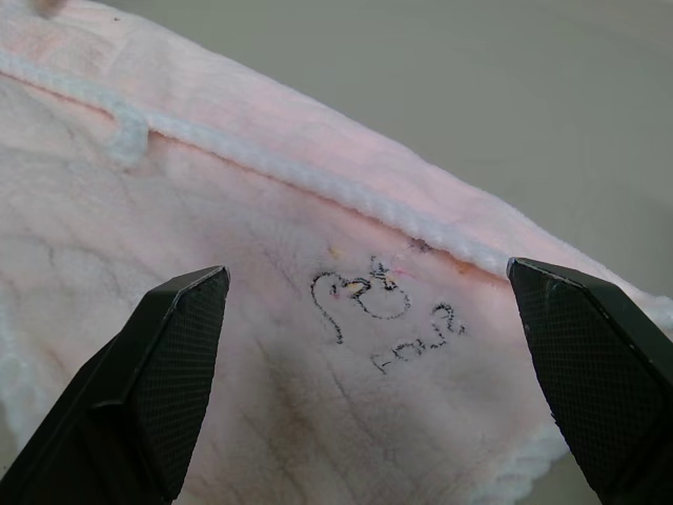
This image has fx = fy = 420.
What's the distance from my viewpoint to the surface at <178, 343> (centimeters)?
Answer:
7.2 cm
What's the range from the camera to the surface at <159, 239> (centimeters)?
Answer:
14.1 cm
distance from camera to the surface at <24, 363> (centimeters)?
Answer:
11.3 cm
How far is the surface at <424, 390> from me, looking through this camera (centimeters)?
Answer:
12.7 cm
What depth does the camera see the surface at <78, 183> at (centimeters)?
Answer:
15.2 cm
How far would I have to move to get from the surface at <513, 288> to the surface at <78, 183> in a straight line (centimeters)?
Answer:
15.2 cm
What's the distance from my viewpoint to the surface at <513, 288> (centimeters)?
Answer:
10.1 cm
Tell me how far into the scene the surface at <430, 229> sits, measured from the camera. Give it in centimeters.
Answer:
16.2 cm
